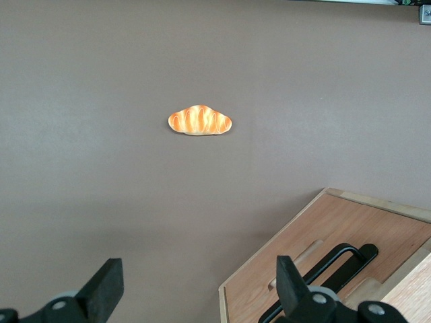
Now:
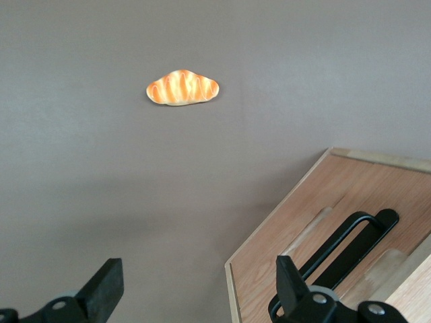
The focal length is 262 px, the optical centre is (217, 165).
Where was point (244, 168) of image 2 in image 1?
[246, 197]
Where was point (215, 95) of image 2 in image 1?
[228, 129]
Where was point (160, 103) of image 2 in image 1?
[179, 132]
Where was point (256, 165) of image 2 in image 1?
[258, 196]
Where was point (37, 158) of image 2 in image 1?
[62, 167]
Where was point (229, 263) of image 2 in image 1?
[223, 286]
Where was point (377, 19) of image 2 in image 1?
[373, 81]
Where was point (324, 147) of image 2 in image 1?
[321, 186]
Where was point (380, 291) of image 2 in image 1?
hidden
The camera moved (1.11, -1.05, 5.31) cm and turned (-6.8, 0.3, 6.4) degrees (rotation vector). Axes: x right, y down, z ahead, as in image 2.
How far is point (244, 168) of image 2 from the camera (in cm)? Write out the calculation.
In image 1: (246, 197)
Lens distortion: small
Corrected for the turn = (246, 197) rotated by (6.8, -0.3, -6.4) degrees = (246, 162)
Parallax in y = 162 − 168 = -6 px, too small to triangulate
Estimated depth ≈ 53.4 cm
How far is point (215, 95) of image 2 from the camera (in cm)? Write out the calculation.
In image 1: (228, 129)
Lens distortion: small
Corrected for the turn = (228, 129) rotated by (6.8, -0.3, -6.4) degrees = (221, 96)
Parallax in x = 221 − 215 = 6 px, too small to triangulate
Estimated depth ≈ 49.7 cm
